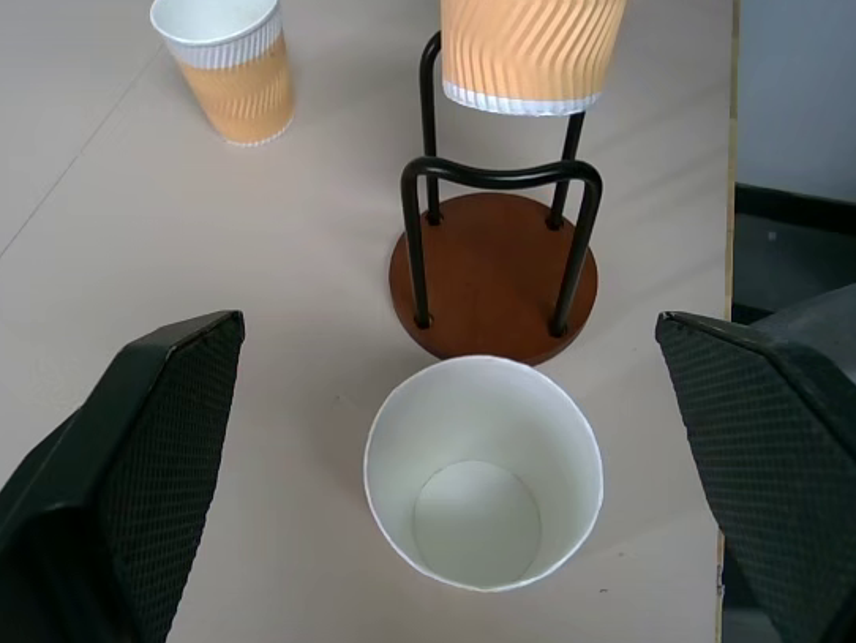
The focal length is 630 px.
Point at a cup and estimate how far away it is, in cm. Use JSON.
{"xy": [217, 18], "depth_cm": 36.4}
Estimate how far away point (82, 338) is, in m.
0.328
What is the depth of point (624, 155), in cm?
35.6
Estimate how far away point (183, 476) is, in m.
0.077
